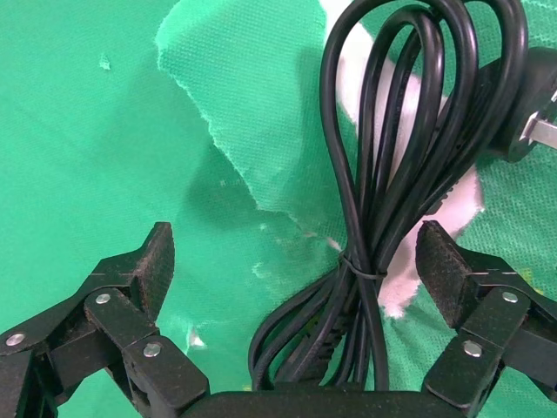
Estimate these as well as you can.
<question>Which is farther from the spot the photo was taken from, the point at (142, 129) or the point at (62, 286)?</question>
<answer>The point at (62, 286), I'd say.</answer>
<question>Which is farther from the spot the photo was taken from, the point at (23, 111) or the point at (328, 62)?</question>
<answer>The point at (23, 111), I'd say.</answer>
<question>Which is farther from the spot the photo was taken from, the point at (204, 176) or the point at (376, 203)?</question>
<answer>The point at (204, 176), I'd say.</answer>
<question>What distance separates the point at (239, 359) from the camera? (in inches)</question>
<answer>The depth is 8.4 inches.</answer>
